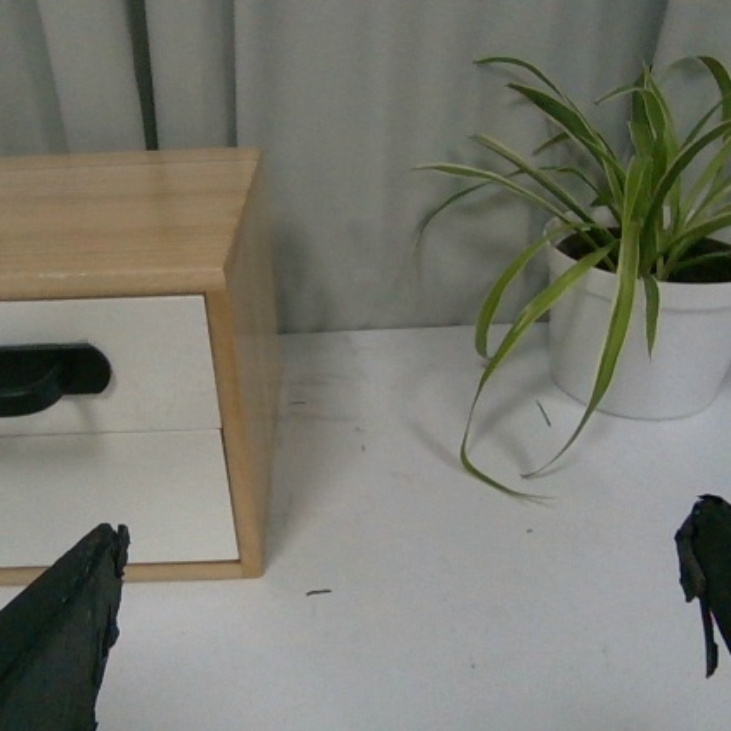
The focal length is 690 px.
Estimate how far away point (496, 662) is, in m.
0.387
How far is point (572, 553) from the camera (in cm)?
45.6
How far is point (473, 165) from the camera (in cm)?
63.1
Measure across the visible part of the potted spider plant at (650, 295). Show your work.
Physical size ≈ 29.6 cm
Edge pixels: (643, 68), (654, 418)
Size in the image = √((654 − 643)² + (418 − 68)²) = 350 px
